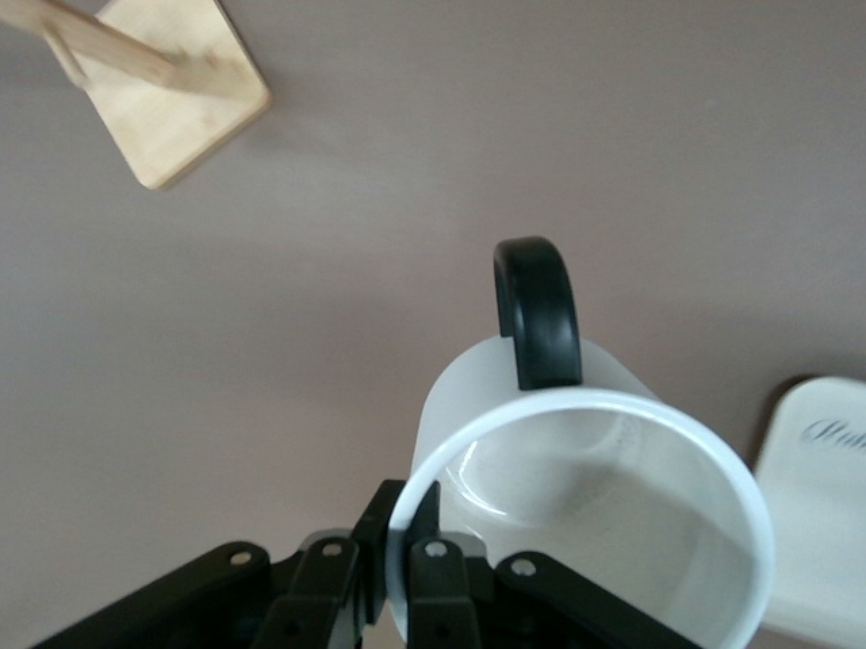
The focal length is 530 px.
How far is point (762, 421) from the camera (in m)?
0.437
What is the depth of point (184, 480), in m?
0.567
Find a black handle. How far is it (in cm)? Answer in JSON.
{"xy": [533, 287], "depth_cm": 12.8}
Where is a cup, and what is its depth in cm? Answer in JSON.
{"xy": [558, 459], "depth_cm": 20.5}
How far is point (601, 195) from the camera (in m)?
0.437
